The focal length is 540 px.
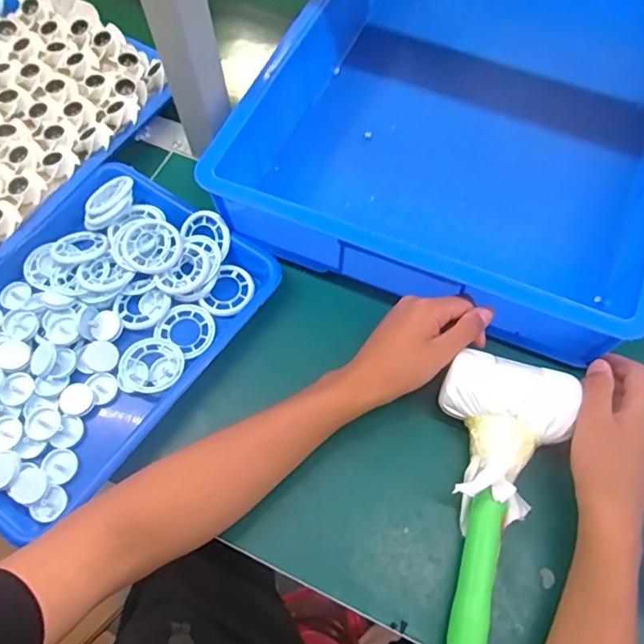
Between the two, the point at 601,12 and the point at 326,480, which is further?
the point at 601,12

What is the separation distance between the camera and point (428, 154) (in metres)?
0.631

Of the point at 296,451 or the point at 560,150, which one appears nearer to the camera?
the point at 296,451

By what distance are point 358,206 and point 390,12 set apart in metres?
0.312

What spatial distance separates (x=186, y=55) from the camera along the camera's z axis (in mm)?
526

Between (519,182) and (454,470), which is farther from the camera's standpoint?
(519,182)

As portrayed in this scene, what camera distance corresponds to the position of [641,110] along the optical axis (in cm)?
64.8

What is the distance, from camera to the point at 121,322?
1.731 ft

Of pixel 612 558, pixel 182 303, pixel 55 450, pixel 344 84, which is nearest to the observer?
pixel 612 558

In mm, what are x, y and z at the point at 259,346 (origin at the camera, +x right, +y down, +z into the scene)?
(-62, 27, 536)

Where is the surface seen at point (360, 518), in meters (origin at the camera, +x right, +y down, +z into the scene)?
(0.033, 0.168, 0.444)

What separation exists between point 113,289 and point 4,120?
264mm

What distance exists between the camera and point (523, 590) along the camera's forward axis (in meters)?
0.412

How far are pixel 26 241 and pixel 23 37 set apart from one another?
292 mm

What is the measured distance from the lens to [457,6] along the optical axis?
745 mm

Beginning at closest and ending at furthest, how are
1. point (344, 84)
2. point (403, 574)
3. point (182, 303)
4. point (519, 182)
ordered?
point (403, 574), point (182, 303), point (519, 182), point (344, 84)

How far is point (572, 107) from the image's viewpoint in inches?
26.11

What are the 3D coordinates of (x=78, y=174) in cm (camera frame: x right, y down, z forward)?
(-25.9, -15.4, 59.4)

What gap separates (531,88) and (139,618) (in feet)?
2.552

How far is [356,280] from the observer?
0.554 m

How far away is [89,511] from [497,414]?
324 mm

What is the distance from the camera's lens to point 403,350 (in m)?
0.448

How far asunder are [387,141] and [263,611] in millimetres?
546
